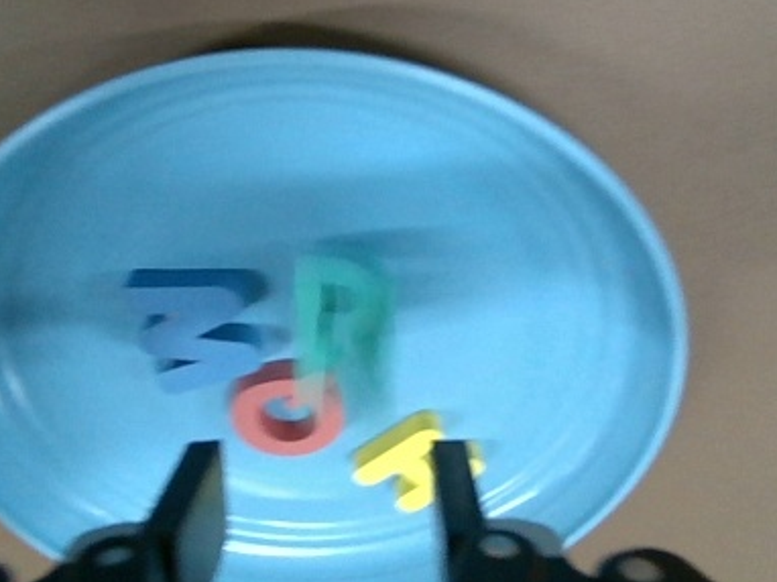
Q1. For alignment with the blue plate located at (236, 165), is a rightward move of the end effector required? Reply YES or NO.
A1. NO

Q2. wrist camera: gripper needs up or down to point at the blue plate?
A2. up

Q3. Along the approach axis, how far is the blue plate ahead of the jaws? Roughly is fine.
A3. approximately 32 millimeters

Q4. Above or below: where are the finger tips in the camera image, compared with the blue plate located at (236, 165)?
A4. below

